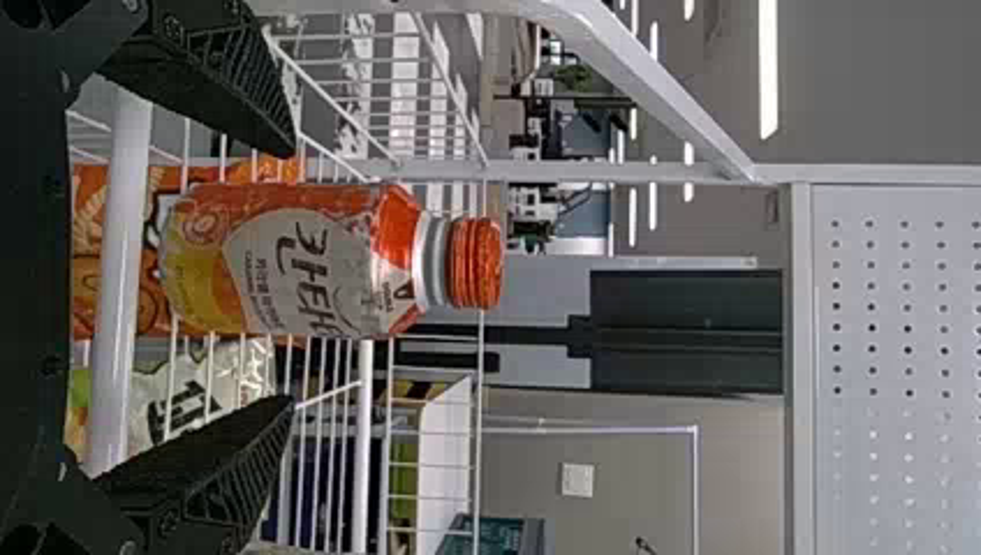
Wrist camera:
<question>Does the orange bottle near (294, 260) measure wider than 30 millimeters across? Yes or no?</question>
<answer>Yes</answer>
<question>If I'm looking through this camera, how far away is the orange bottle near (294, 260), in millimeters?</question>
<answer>Approximately 183 millimeters</answer>
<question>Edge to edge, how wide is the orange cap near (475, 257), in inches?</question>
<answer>Approximately 0.9 inches</answer>
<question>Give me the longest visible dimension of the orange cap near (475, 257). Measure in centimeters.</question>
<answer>Approximately 3.4 centimeters</answer>
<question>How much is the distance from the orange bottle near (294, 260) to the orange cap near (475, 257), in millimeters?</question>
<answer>Approximately 66 millimeters</answer>
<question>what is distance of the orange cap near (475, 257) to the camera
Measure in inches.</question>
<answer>Approximately 7.6 inches</answer>
